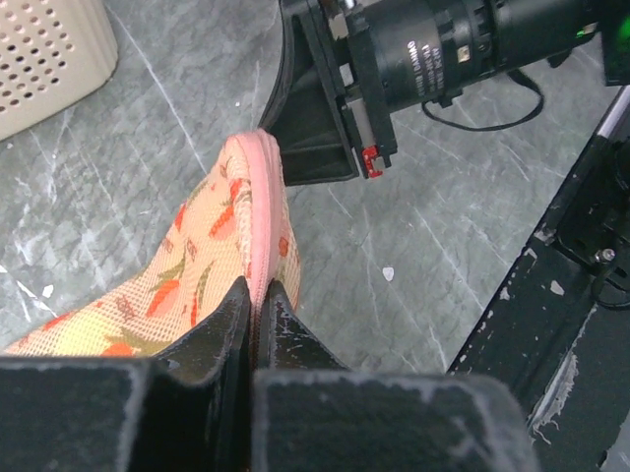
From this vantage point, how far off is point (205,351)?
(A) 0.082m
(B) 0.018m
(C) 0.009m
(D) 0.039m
A
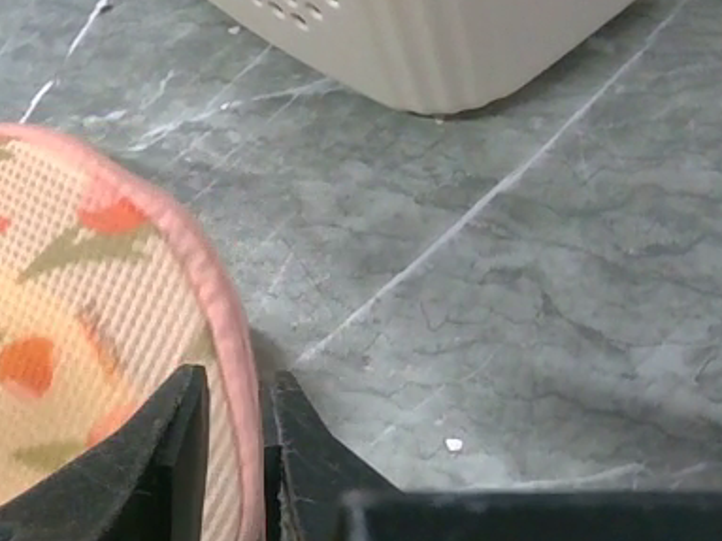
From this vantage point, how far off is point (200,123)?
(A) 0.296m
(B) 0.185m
A
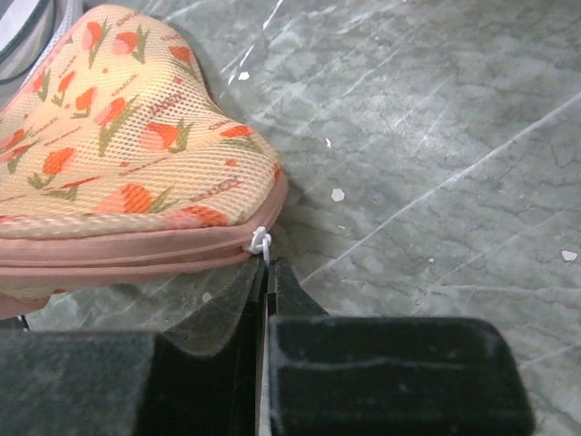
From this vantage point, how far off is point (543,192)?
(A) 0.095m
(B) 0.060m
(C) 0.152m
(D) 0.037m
C
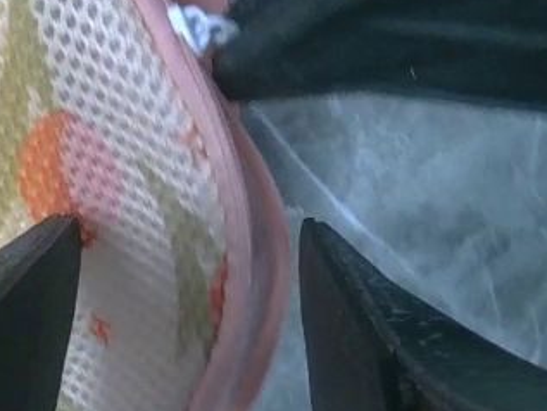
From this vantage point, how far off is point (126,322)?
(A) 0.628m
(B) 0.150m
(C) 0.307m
B
